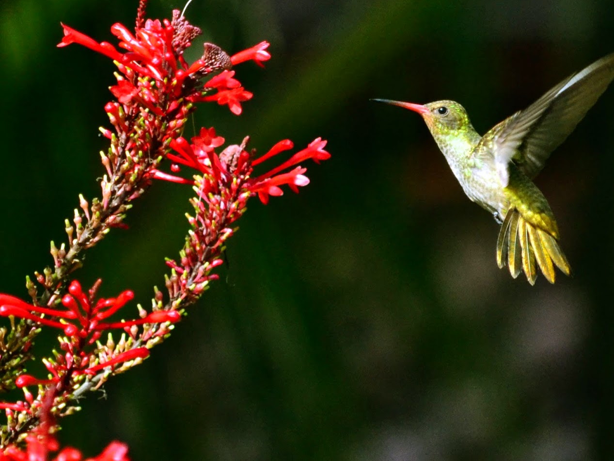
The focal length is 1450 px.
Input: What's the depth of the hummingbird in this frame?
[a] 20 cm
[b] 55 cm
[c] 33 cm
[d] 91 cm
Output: [b] 55 cm
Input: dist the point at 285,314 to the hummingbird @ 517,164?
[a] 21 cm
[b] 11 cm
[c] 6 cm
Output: [b] 11 cm
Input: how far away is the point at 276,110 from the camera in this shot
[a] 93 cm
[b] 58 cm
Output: [b] 58 cm
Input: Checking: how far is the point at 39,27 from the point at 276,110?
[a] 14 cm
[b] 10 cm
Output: [b] 10 cm
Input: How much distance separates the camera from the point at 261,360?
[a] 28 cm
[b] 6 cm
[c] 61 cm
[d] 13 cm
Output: [c] 61 cm
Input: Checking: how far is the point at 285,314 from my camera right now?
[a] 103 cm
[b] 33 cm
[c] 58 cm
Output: [c] 58 cm
